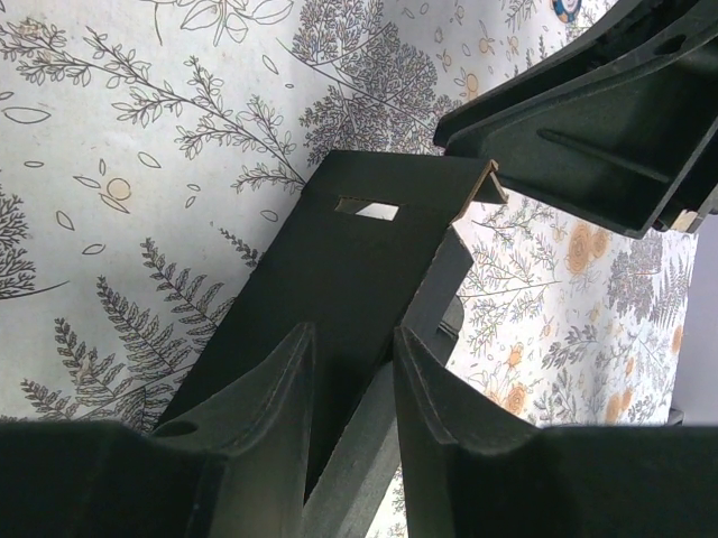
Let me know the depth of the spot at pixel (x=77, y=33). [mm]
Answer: approx. 146 millimeters
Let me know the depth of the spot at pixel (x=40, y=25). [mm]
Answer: approx. 140 millimeters
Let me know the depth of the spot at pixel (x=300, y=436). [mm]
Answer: approx. 111 millimeters
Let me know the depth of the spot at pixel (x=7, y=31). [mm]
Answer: approx. 135 millimeters
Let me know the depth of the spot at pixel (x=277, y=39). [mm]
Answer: approx. 191 millimeters
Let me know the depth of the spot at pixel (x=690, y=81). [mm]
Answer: approx. 161 millimeters
